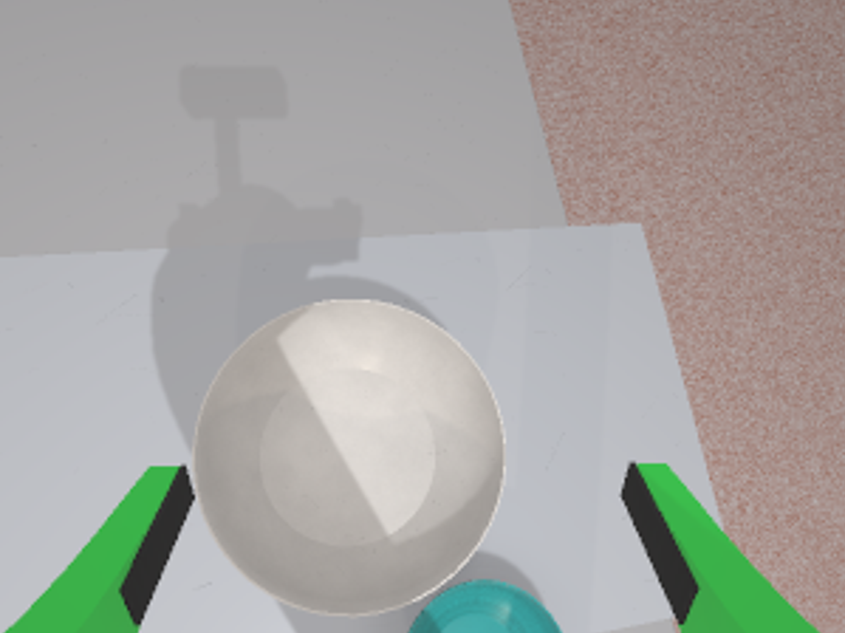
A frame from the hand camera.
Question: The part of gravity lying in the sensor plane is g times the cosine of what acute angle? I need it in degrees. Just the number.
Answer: 68

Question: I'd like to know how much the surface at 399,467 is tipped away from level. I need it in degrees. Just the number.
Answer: 0

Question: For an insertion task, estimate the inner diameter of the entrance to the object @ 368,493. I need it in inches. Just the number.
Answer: 8.6

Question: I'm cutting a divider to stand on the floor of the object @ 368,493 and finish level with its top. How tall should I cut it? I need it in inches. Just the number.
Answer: 2.6

